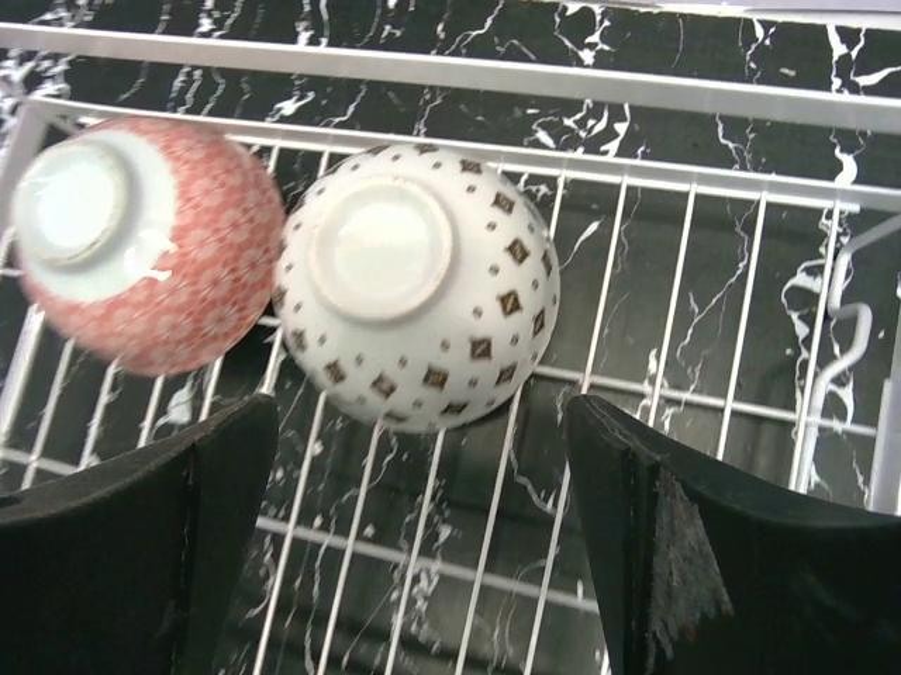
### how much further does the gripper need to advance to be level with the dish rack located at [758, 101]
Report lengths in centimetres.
about 7.5 centimetres

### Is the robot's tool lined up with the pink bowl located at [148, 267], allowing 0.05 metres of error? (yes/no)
no

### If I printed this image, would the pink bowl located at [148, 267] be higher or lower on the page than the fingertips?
higher

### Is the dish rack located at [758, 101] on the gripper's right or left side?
right

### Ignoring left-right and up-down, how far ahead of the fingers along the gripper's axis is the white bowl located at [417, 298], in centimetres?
about 3.8 centimetres

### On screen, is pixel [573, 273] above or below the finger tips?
above

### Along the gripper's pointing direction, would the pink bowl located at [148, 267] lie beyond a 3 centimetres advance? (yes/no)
yes

